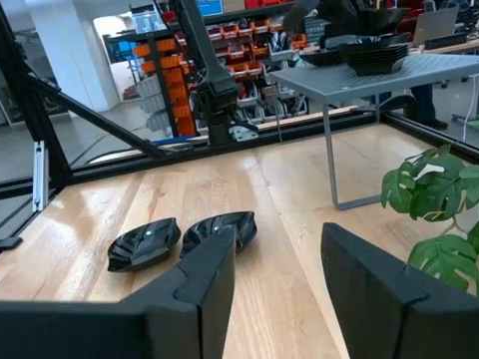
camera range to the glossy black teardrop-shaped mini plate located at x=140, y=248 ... 37.8 cm
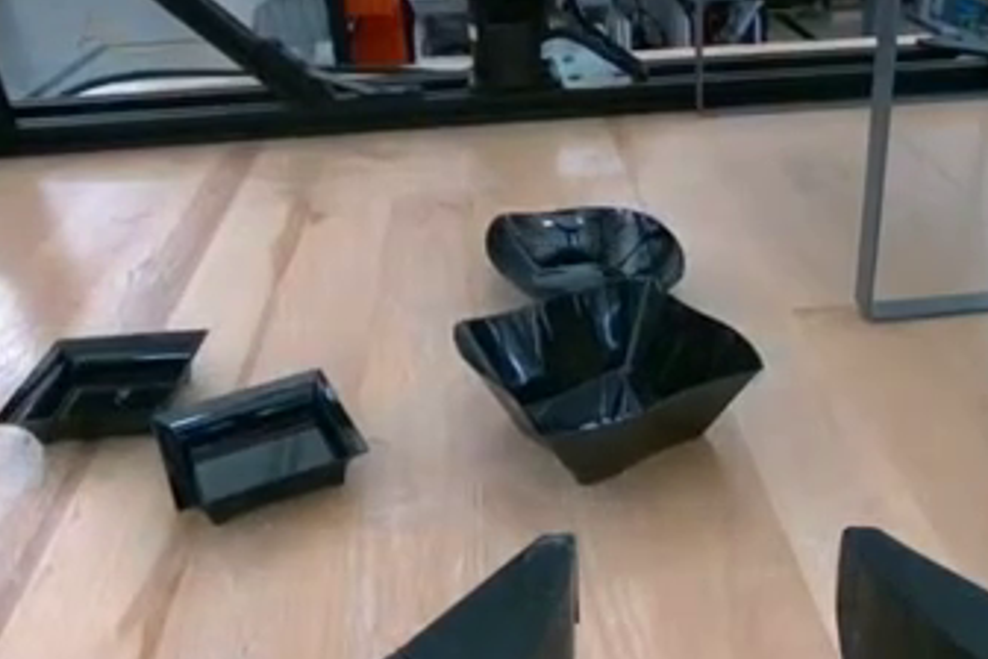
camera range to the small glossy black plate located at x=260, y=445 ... 33.4 cm
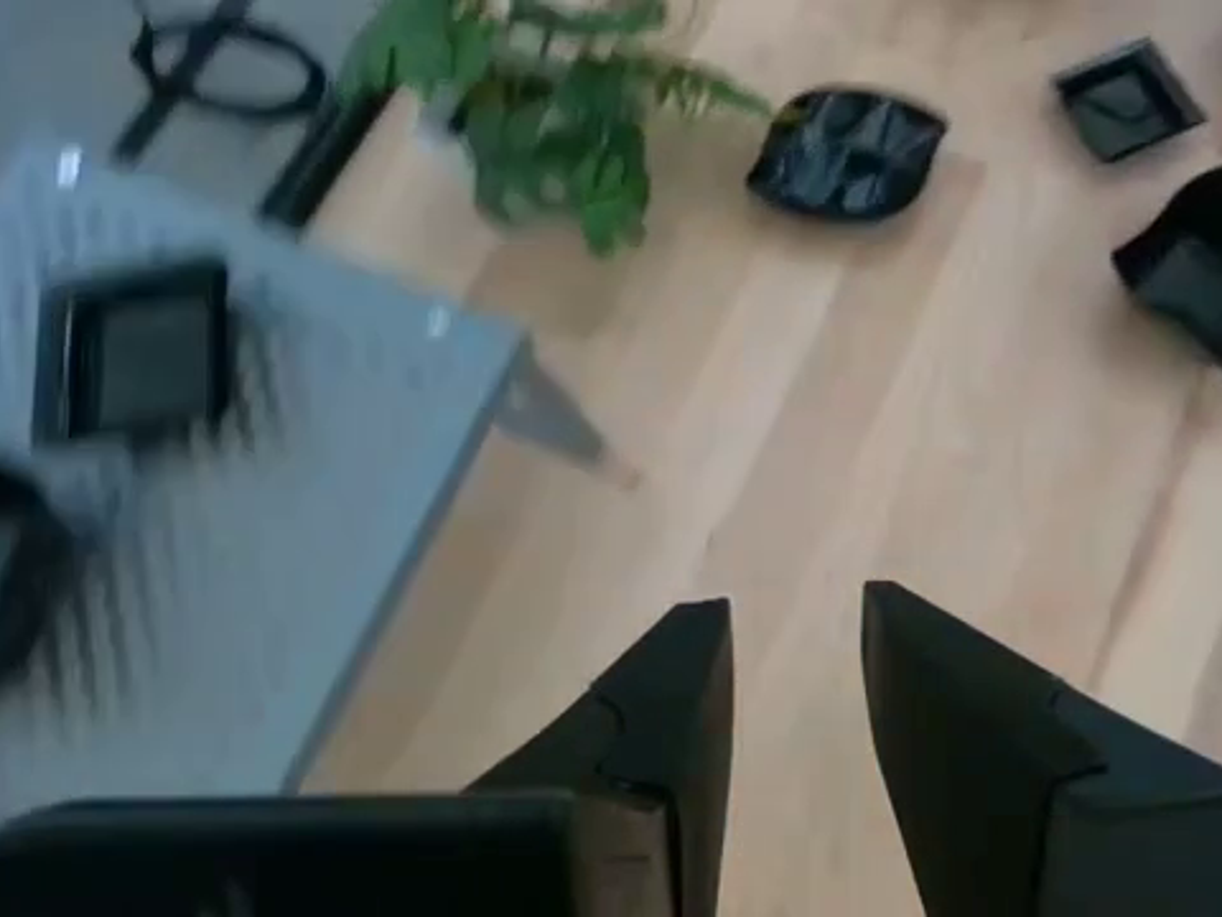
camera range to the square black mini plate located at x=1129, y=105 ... 45.7 cm
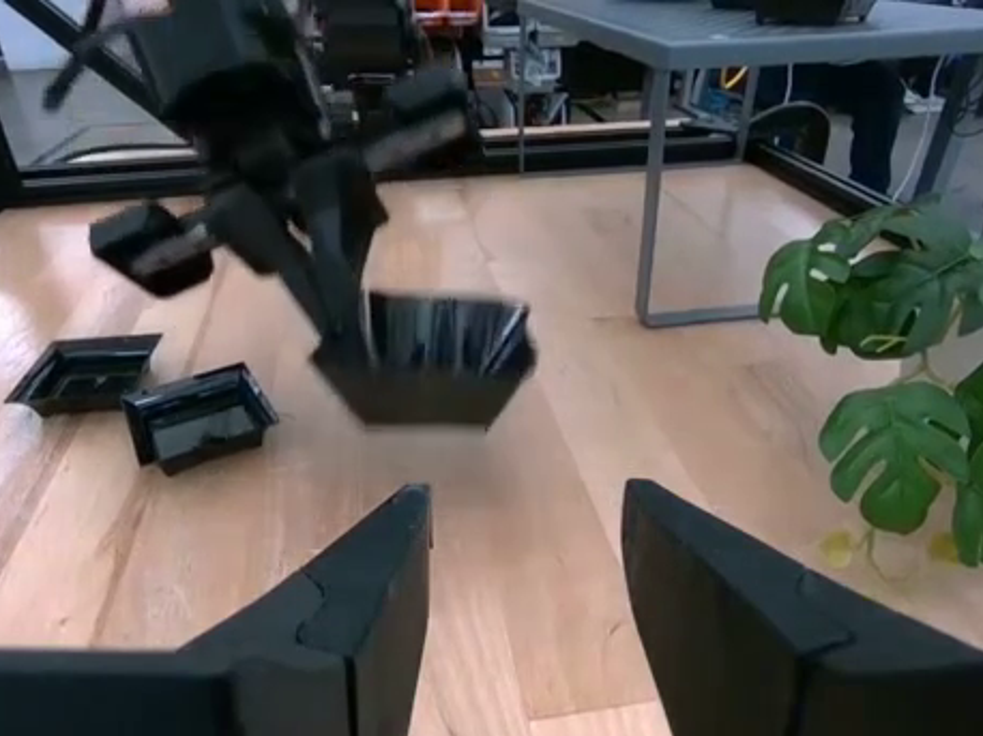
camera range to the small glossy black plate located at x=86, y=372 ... 37.0 cm
